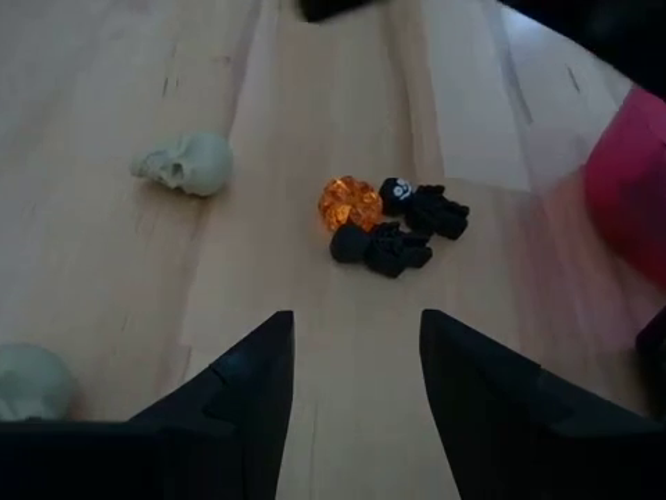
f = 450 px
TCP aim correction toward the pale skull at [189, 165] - 2.0 in left, 1.2 in up
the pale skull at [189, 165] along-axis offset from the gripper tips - 2.2 in
